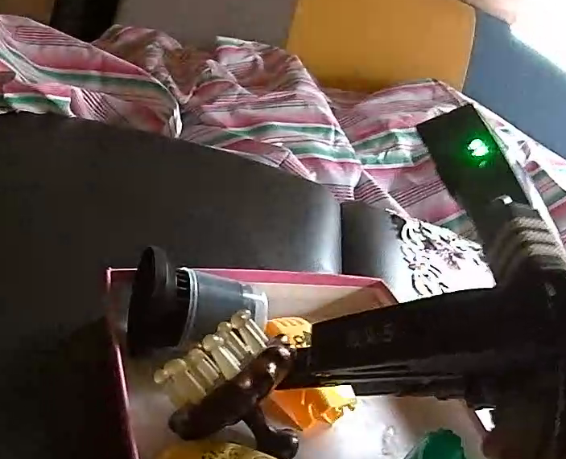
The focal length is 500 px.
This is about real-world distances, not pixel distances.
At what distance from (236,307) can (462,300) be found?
0.132 metres

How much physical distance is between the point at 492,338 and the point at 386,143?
0.705m

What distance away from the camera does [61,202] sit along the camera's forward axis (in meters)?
0.385

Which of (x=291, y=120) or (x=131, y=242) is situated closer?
(x=131, y=242)

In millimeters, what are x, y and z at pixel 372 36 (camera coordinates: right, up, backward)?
(213, 427, -1015)

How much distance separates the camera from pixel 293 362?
0.722ft

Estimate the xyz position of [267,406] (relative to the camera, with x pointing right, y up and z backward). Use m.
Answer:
(-0.006, -0.090, -0.242)

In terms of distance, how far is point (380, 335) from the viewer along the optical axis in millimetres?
160

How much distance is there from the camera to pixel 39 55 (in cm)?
65.5

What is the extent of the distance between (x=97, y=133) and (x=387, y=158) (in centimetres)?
45.8

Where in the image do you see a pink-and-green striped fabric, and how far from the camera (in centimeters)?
(67,87), 58.2 centimeters

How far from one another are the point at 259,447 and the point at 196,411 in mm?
41

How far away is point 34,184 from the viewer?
40.2 cm

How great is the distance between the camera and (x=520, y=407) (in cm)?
15.0

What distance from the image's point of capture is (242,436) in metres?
0.217

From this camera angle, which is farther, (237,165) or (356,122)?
(356,122)

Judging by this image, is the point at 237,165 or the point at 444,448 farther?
the point at 237,165

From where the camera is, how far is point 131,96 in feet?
2.125
